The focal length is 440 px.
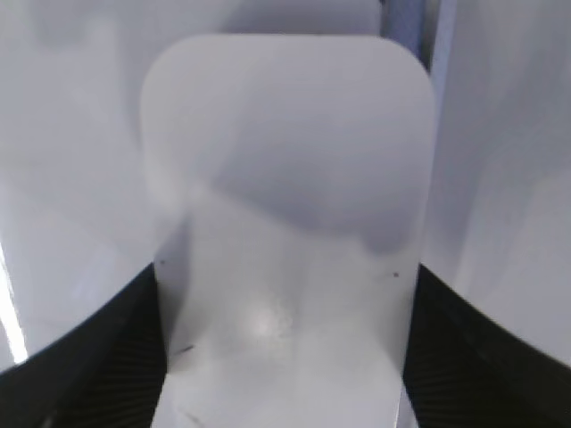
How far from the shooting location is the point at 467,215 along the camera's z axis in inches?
5.48

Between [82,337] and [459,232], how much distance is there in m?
0.11

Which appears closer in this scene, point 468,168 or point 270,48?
point 270,48

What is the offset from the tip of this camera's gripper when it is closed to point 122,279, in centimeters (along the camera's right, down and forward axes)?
(-5.0, 0.0, 1.7)

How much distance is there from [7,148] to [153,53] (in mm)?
49

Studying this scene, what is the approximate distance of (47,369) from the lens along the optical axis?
0.230 ft

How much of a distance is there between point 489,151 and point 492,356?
0.240 feet

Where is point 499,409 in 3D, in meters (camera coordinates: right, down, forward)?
(0.031, 0.032, 0.066)

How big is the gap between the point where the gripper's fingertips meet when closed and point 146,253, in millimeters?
45

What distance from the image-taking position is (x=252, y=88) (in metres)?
0.09

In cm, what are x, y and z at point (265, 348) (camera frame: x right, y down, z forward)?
(-0.5, 3.7, 10.8)

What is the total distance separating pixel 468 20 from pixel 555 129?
44 mm

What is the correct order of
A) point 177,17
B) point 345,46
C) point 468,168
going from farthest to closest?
point 468,168, point 177,17, point 345,46

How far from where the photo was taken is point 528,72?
0.12 m

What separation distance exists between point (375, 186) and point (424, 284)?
0.090 ft

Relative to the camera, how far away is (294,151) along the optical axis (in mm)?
91

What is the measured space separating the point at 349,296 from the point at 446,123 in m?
0.06

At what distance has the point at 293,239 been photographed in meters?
0.10

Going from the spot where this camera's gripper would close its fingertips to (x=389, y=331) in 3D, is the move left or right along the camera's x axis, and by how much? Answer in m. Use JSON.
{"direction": "right", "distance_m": 0.026}

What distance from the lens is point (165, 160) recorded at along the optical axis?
0.09 meters

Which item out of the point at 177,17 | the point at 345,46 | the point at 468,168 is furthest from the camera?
the point at 468,168

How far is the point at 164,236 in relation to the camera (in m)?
0.10

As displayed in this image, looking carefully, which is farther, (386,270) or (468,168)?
(468,168)

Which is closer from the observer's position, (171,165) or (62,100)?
(171,165)

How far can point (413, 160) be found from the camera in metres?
0.09

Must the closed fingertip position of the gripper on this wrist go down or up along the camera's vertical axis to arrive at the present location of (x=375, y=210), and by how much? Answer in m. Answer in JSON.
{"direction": "up", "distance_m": 0.023}

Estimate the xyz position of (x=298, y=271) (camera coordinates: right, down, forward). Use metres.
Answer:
(0.002, 0.017, 0.100)
